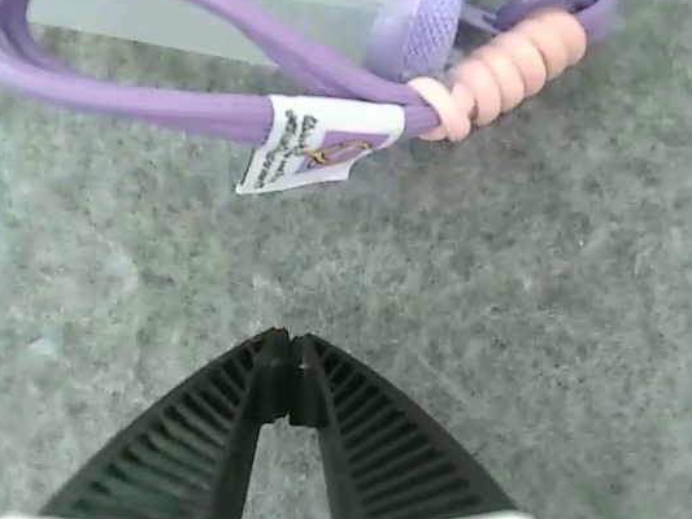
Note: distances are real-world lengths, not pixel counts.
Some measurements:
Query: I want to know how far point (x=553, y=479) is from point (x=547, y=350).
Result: 3.0cm
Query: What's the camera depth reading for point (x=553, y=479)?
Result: 13.9cm
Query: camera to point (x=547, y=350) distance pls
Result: 14.2cm
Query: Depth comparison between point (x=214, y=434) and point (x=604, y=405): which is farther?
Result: Point (x=604, y=405)
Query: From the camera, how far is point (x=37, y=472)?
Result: 13.5cm
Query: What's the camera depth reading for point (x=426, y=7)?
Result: 13.8cm
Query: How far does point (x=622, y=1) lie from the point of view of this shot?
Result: 15.4cm
